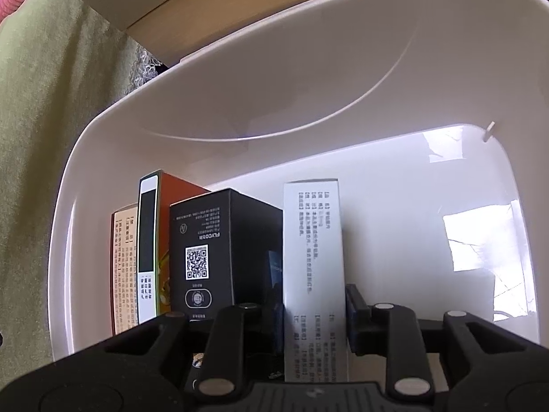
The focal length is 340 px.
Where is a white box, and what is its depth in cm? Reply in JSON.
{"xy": [315, 255], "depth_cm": 12.3}
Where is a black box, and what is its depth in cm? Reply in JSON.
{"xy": [228, 250], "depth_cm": 14.4}
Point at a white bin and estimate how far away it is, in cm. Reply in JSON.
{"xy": [277, 71], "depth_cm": 15.4}
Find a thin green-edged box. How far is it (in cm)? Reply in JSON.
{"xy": [148, 246], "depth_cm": 15.7}
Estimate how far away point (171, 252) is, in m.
0.158
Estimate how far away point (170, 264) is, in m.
0.156
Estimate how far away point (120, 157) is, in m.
0.188
